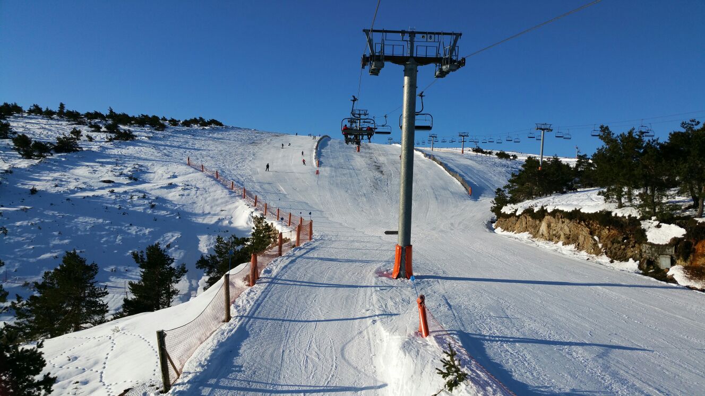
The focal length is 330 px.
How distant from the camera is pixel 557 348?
20.2 ft

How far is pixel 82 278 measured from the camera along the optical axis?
616 inches

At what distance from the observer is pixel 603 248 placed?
44.4ft

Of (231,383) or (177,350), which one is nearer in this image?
(231,383)

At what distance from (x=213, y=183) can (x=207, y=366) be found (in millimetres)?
30899

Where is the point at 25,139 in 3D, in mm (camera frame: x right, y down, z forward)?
(-35933, -6470, 36625)

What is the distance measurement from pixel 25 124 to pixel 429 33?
221 feet

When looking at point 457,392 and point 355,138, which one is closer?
point 457,392

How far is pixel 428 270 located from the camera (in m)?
12.0

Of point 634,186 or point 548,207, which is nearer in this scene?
point 634,186

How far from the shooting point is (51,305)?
47.6ft

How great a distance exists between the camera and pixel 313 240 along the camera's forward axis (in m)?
17.8

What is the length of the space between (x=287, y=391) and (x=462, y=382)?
2718mm

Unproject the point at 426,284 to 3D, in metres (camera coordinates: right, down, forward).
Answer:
(2.23, 2.64, 10.12)

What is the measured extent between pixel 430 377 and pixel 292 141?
65213 millimetres

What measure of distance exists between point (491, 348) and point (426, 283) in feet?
13.6

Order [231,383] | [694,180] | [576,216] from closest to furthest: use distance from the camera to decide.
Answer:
[231,383] → [694,180] → [576,216]

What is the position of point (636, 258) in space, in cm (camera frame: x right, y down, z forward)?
(1033, 222, 1215)

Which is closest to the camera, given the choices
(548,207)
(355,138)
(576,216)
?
(576,216)

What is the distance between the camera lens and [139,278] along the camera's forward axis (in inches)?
796

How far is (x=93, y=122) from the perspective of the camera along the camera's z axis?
202 feet

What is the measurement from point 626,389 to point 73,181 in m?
39.8

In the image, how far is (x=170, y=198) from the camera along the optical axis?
30.1m
